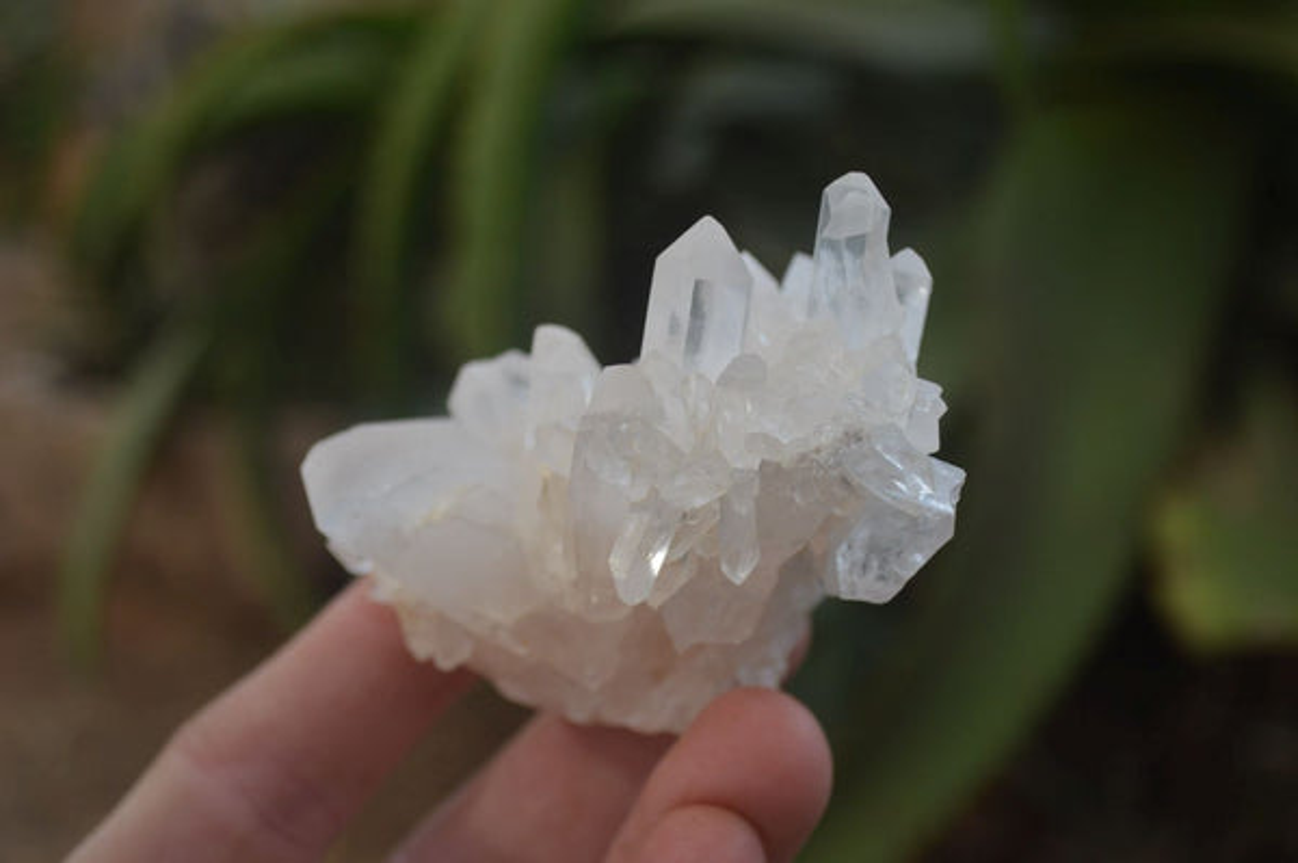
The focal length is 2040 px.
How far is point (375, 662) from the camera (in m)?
0.261
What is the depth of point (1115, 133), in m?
0.370
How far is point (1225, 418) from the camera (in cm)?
37.8
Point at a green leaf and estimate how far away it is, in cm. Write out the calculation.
Location: (120, 485)
Endpoints: (63, 641), (180, 325)
Size in pixels = sqrt((180 - 63)**2 + (641 - 325)**2) = 337 px
Actual size ~ 7.7 cm
Distance = focal length * actual size / size in pixels = 2040 * 7.7 / 337 = 46.6 cm
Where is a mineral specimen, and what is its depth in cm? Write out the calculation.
Location: (660, 479)
Endpoints: (388, 602), (914, 362)
Size in pixels = sqrt((914 - 388)**2 + (602 - 362)**2) = 578 px
Actual size ~ 6.9 cm
Distance = focal length * actual size / size in pixels = 2040 * 6.9 / 578 = 24.4 cm
